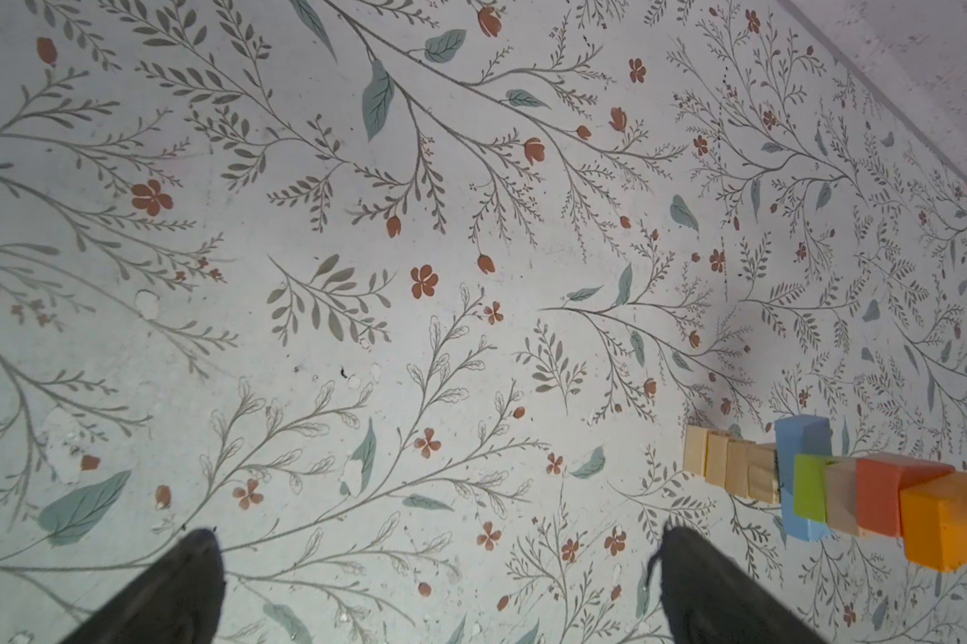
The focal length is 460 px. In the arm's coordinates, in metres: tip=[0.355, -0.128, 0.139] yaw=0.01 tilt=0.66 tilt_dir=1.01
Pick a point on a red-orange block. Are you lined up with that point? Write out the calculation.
Red-orange block: pixel (884, 472)
Where the gripper would land if it went straight down: (332, 429)
Error right in the image ~ 0.232 m
Error up in the image ~ -0.017 m
Image right, in the arm's axes = (cos(yaw), sin(yaw)) = (cos(0.01), sin(0.01)) = (1.000, 0.010)
Image up, in the arm's axes = (-sin(yaw), cos(yaw)) = (-0.010, 1.000)
Move = error right * image right + error up * image up = 0.232 * (1.000, 0.010) + (-0.017) * (-0.010, 1.000) = (0.232, -0.015) m
New position = tip + move = (0.355, -0.128) + (0.232, -0.015) = (0.587, -0.143) m
Distance to move = sqrt(0.232**2 + (-0.015)**2) = 0.232 m
Lined up (within 0.02 m)? 0.232 >= 0.02, so no
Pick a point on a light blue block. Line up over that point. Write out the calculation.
Light blue block: pixel (803, 435)
Where the gripper would land if it went straight down: (332, 429)
Error right in the image ~ 0.247 m
Error up in the image ~ -0.011 m
Image right, in the arm's axes = (cos(yaw), sin(yaw)) = (cos(0.01), sin(0.01)) = (1.000, 0.010)
Image up, in the arm's axes = (-sin(yaw), cos(yaw)) = (-0.010, 1.000)
Move = error right * image right + error up * image up = 0.247 * (1.000, 0.010) + (-0.011) * (-0.010, 1.000) = (0.247, -0.009) m
New position = tip + move = (0.355, -0.128) + (0.247, -0.009) = (0.602, -0.137) m
Distance to move = sqrt(0.247**2 + (-0.009)**2) = 0.247 m
Lined up already (within 0.02 m)? 0.247 >= 0.02, so no
